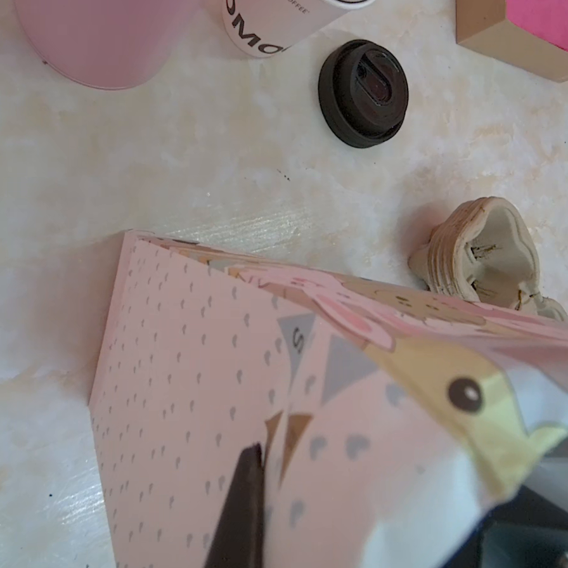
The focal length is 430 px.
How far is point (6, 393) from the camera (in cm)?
25.9
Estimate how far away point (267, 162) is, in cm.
35.2
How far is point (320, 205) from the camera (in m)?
0.374
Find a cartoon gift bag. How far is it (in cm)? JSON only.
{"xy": [264, 345], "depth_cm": 10.8}
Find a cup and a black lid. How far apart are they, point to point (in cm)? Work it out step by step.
Cup: pixel (281, 6), depth ≈ 27.4 cm
Black lid: pixel (361, 83), depth ≈ 36.6 cm
Difference in the image plane ≈ 7.6 cm
Depth difference = 36.6 − 27.4 = 9.2 cm
Straight-line distance = √(difference in the image plane² + depth difference²) = √(7.6² + 9.2²) = 11.9 cm
